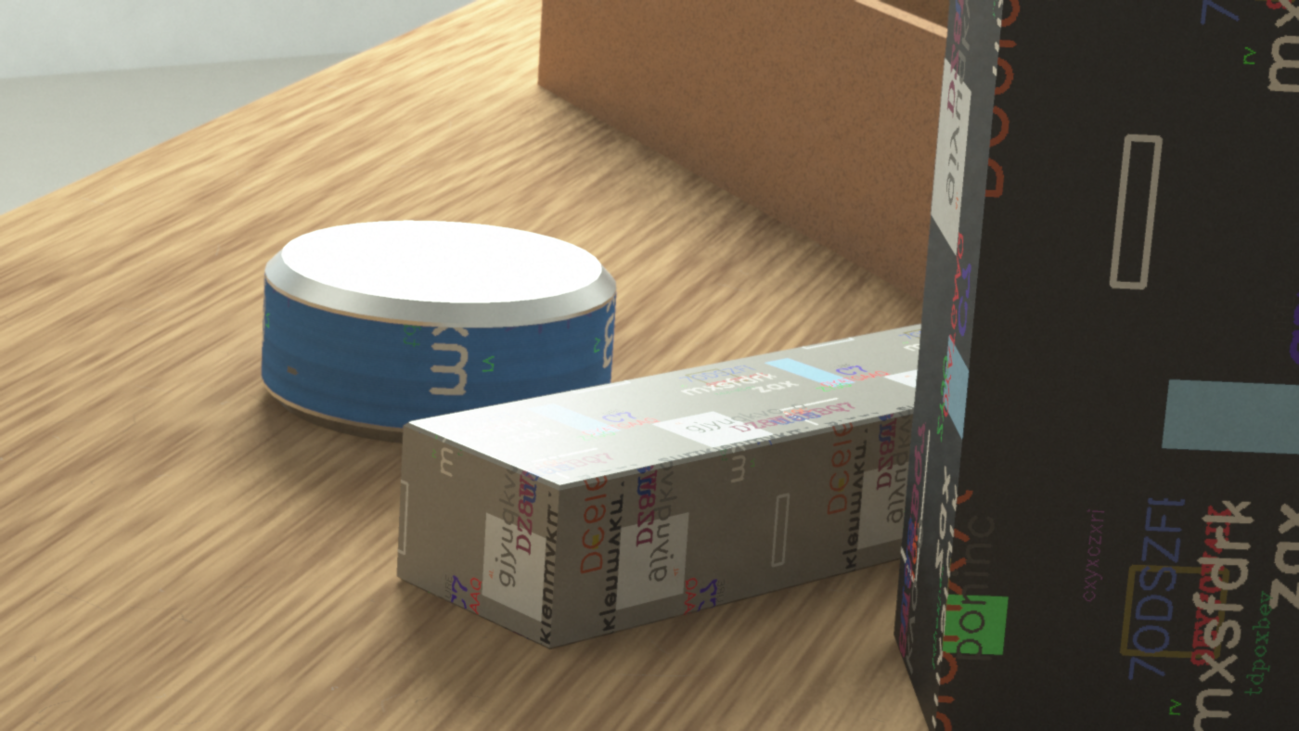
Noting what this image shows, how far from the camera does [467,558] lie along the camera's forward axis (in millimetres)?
680

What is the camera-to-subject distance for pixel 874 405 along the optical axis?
72.2cm

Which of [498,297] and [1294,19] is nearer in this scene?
[1294,19]

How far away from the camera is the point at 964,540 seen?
61.8cm

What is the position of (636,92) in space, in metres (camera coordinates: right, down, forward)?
(-0.004, -0.091, 1.124)

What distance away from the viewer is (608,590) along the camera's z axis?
67.1 centimetres

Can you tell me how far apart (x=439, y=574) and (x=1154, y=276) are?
0.548 ft

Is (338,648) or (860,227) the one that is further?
(860,227)

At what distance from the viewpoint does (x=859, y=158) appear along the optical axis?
3.204 ft

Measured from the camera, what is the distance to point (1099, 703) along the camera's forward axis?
629mm

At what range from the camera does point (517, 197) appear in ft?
3.40

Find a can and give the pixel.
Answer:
(430, 323)

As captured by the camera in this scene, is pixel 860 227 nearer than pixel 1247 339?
No

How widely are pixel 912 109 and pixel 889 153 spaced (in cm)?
1.9

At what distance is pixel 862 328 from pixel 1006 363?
30.5cm

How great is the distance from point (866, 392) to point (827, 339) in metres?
0.17

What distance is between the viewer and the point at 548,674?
2.141 feet

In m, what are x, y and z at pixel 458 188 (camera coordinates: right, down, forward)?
(-0.059, -0.055, 1.043)
